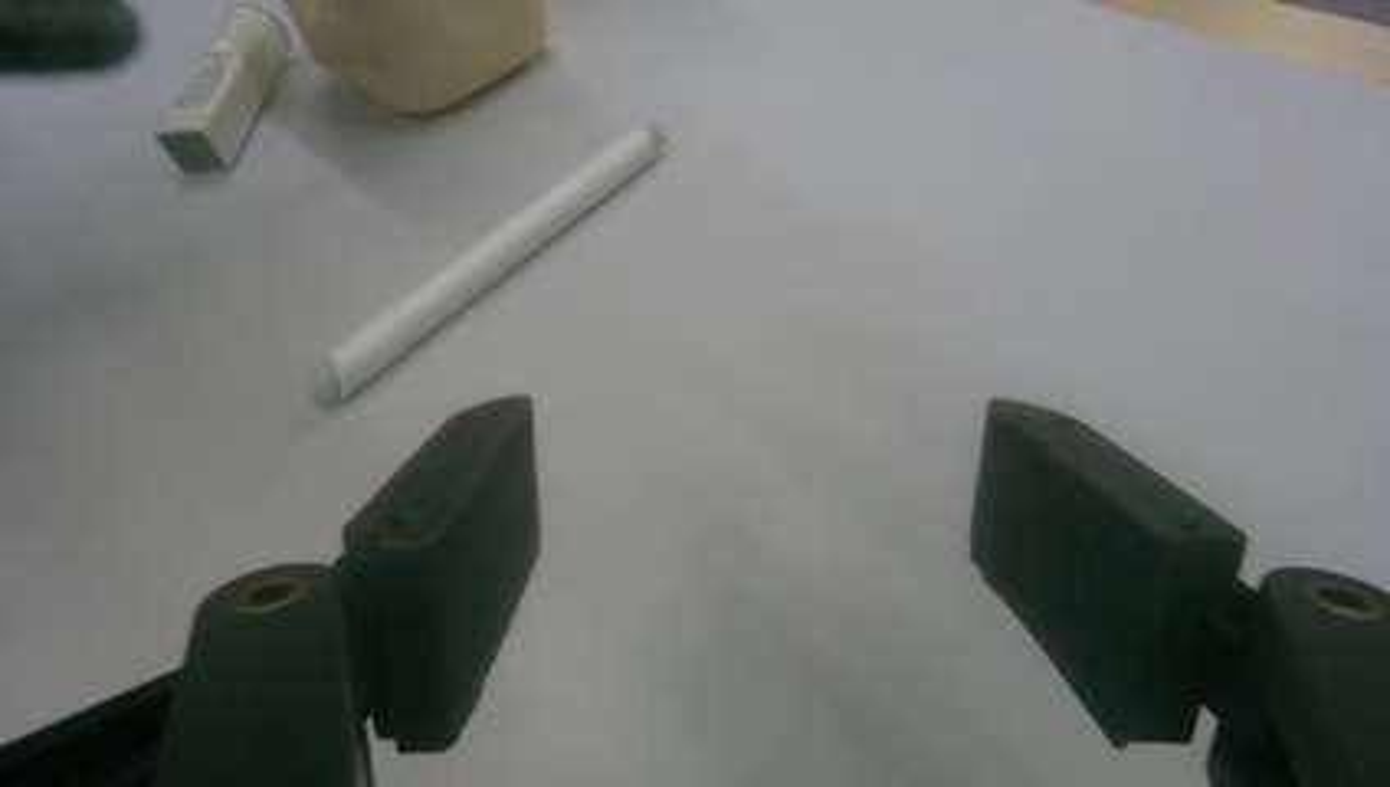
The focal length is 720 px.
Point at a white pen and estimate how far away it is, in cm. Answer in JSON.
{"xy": [460, 283], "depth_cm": 21.7}
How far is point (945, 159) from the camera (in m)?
0.25
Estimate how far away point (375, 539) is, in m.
0.07
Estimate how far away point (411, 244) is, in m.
0.24
